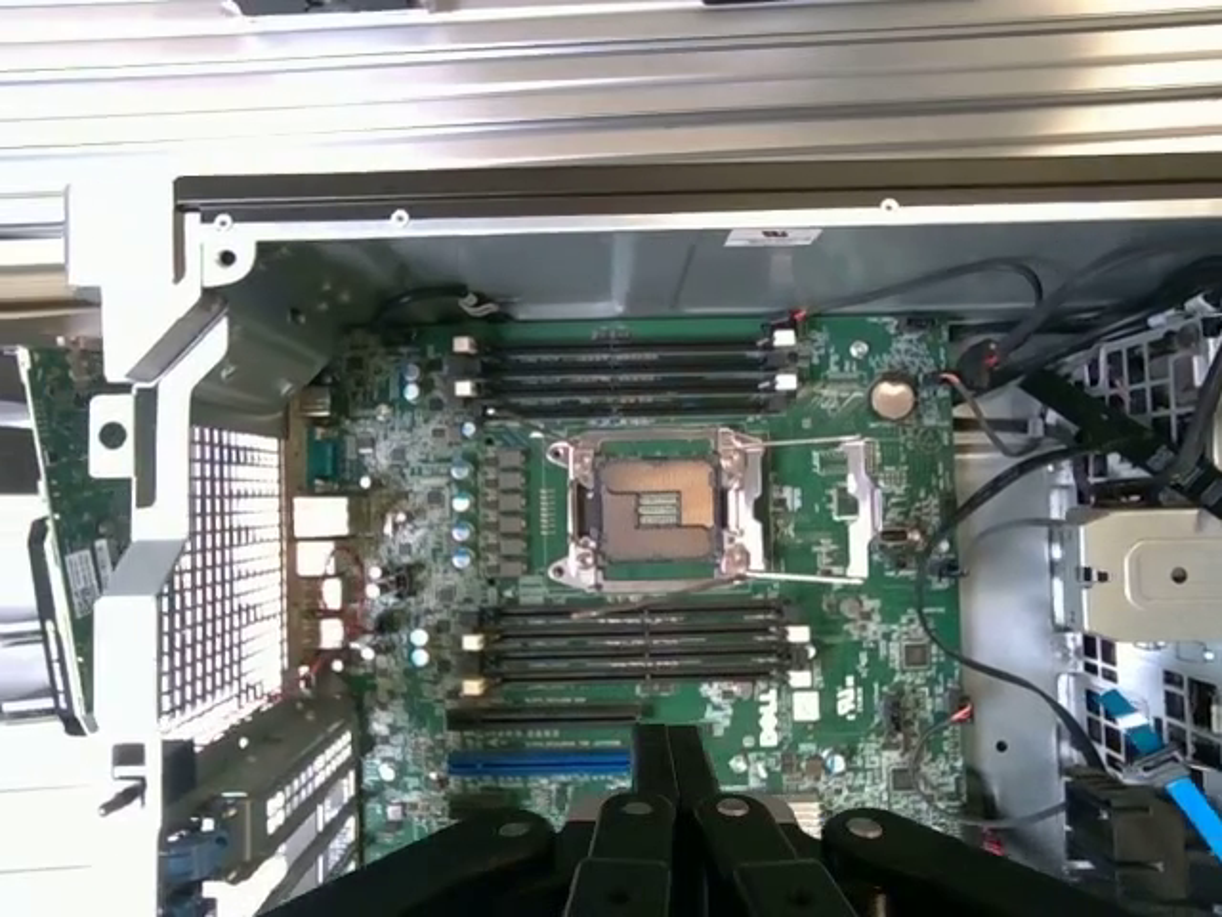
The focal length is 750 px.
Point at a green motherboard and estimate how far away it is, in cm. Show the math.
Pixel: (652, 520)
Edge pixels: (348, 593), (908, 564)
Span in the image = √((908 - 348)² + (593 - 564)²) = 561 px
Real span ≈ 26.5 cm
Distance from the camera = focal length · real span / span in the image = 750 · 26.5 / 561 = 35.4 cm
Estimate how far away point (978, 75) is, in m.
0.37
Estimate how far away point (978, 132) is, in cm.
37.3
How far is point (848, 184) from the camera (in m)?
0.21
